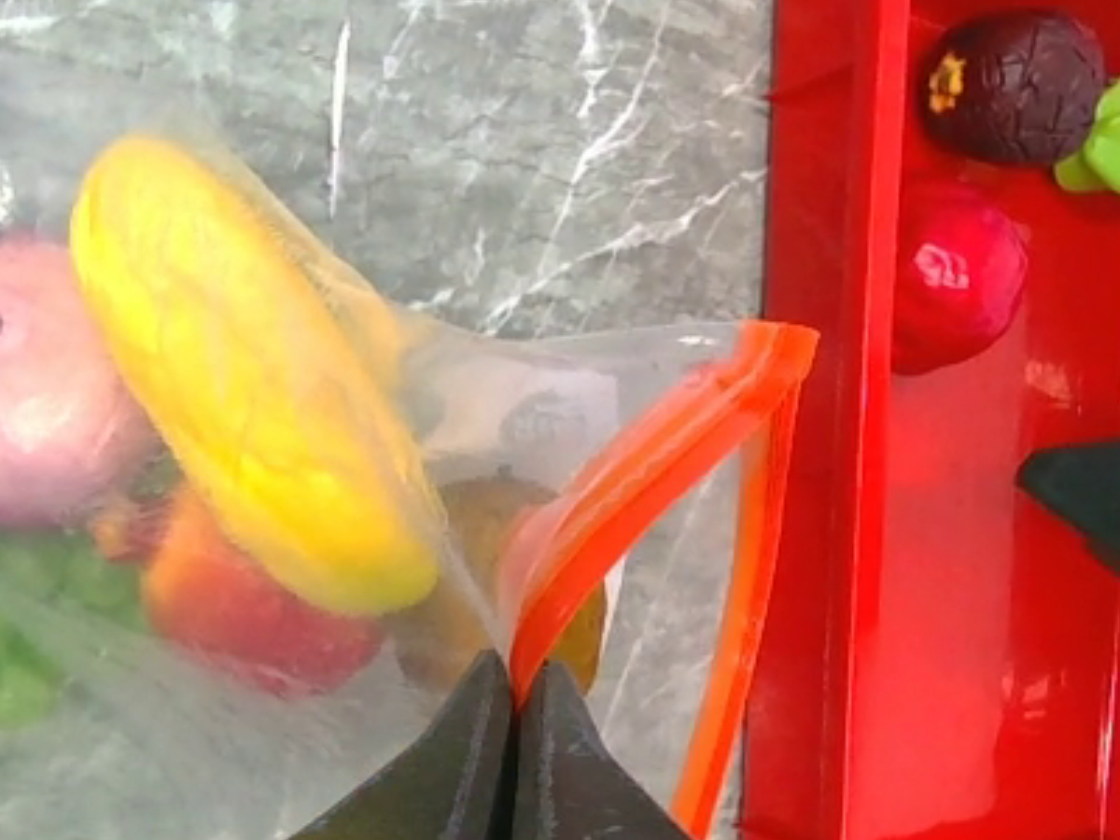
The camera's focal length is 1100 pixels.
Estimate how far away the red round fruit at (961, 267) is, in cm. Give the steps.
Physical size ≈ 6.5 cm
Edges: (956, 363), (966, 186)
Size in the image = √((966 − 956)² + (363 − 186)²) = 177 px
Depth = focal length × physical size ÷ size in the image = 1100 × 6.5 ÷ 177 = 40.4 cm
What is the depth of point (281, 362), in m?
0.241
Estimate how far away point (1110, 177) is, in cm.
49.3
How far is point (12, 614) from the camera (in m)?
0.280
